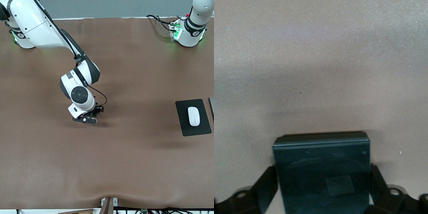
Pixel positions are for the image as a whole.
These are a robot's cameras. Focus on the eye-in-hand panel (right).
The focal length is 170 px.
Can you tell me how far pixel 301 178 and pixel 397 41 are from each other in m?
0.124

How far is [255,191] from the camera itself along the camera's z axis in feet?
0.388

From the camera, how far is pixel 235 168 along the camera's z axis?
15.9 centimetres

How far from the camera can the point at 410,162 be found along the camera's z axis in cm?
14.4

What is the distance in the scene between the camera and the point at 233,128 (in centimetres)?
14.8

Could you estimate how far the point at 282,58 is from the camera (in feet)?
0.424

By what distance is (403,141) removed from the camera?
0.139 metres

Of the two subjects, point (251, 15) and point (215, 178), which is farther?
point (215, 178)

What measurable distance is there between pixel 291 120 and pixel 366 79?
67 mm

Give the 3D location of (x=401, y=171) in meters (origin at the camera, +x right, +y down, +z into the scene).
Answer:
(0.072, 0.057, 0.147)

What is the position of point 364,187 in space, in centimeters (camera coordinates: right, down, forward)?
(3.4, 6.4, 13.3)

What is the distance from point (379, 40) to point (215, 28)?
117 mm

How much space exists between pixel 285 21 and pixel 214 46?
5.5cm

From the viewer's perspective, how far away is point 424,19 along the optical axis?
11.3cm

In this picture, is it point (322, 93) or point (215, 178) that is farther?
point (215, 178)

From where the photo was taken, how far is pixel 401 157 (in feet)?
0.470

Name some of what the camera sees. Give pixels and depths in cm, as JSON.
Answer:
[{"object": "black phone", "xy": [322, 172], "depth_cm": 13.1}]
